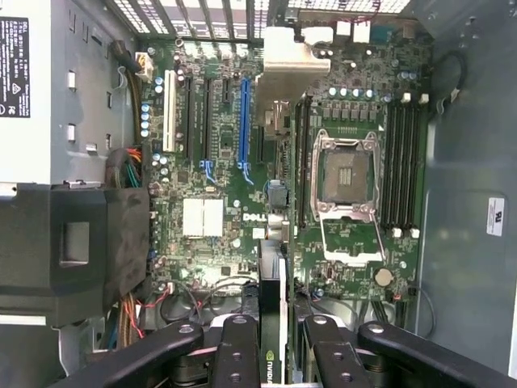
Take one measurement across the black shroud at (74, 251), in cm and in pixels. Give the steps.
Actual size: about 9.7 cm
Edge pixels: (74, 189), (74, 322)
Size in pixels = 322 - 189 = 133 px
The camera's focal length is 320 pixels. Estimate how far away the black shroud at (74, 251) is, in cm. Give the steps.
Distance = focal length * actual size / size in pixels = 320 * 9.7 / 133 = 23.3 cm
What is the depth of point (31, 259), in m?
0.212
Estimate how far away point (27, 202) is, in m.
0.210
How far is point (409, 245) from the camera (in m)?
0.365
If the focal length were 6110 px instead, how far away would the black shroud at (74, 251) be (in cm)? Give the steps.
Distance = focal length * actual size / size in pixels = 6110 * 9.7 / 133 = 445.6 cm
